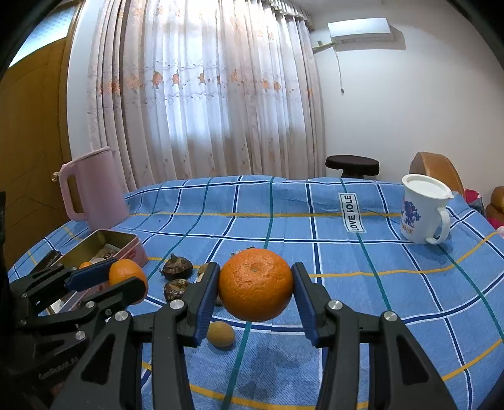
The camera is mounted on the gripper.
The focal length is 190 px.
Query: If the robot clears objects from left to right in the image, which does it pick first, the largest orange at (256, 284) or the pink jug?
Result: the pink jug
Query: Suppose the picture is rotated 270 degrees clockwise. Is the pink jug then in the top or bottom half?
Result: bottom
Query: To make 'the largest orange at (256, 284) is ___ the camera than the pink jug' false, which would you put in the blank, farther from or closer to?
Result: farther from
